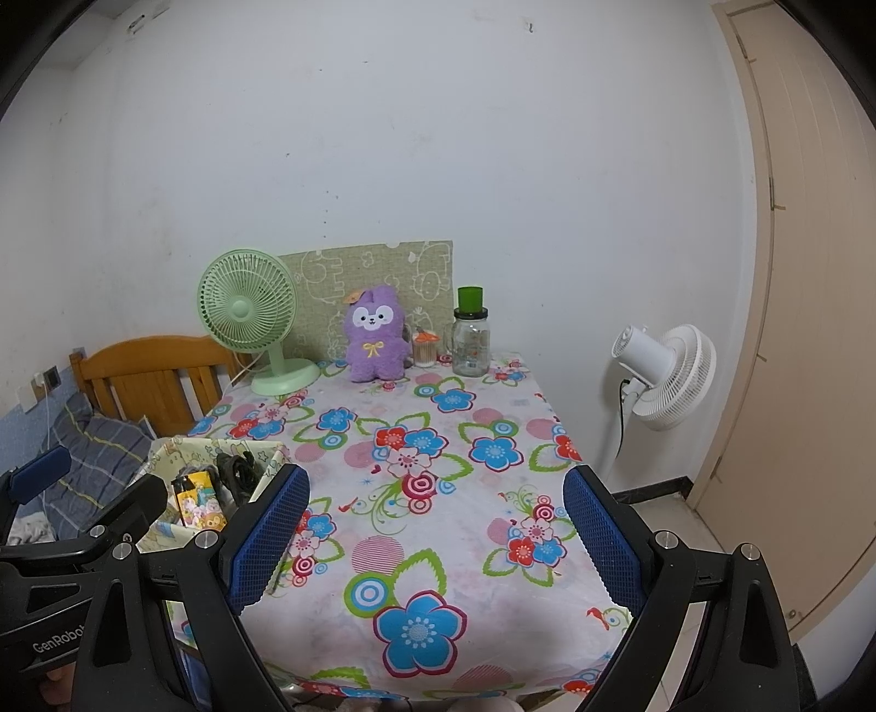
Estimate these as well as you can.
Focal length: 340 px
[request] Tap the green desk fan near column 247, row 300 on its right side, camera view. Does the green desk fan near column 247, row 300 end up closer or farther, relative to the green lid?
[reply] Farther.
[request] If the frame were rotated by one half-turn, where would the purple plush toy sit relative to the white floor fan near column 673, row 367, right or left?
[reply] Right.
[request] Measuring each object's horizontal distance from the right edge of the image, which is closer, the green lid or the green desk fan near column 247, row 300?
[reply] The green lid.
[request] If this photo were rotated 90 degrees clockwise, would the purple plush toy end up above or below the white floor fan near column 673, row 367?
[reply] Above.
